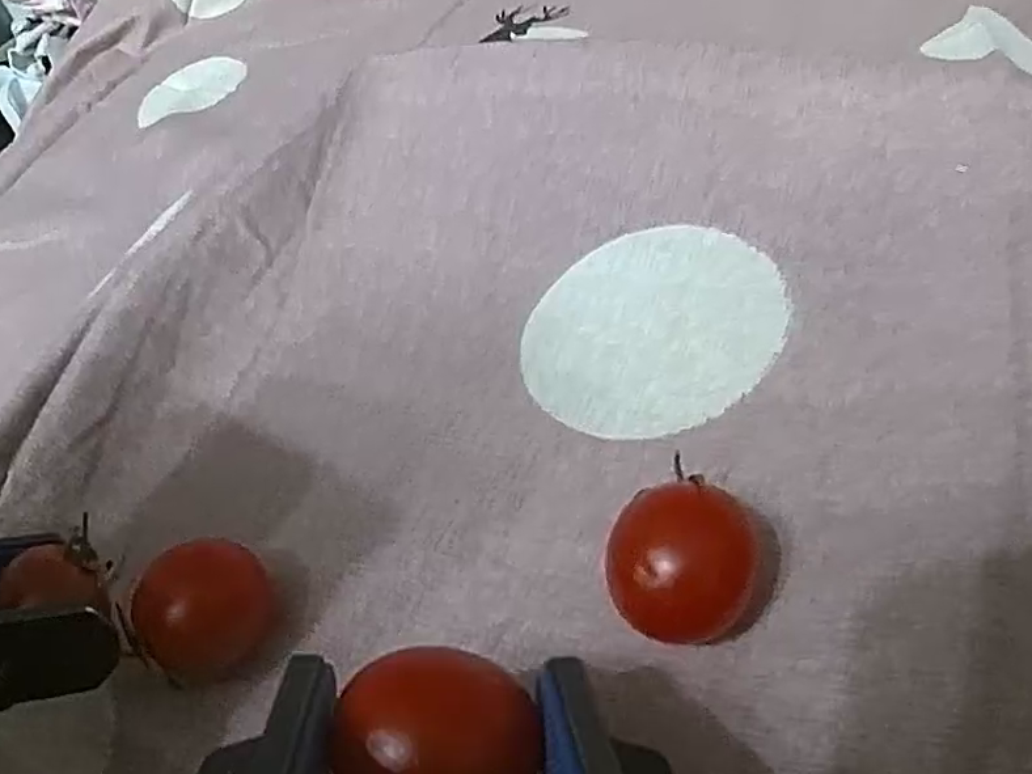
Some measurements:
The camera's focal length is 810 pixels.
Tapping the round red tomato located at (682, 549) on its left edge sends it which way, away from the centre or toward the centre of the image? Away from the centre.
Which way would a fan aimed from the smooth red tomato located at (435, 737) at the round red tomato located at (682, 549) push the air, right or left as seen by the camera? Right.
